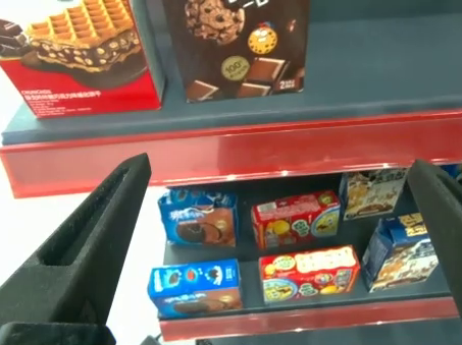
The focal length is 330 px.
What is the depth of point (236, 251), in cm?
59.0
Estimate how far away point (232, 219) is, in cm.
56.0
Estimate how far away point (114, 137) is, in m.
0.232
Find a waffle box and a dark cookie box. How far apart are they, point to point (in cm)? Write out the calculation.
Waffle box: pixel (74, 51), depth ≈ 20.6 cm
Dark cookie box: pixel (237, 46), depth ≈ 21.5 cm
Gap in the image plane ≈ 10.1 cm
Depth gap = 21.5 − 20.6 = 0.9 cm
Total distance = √(gap in the image plane² + depth gap²) = √(10.1² + 0.9²) = 10.1 cm
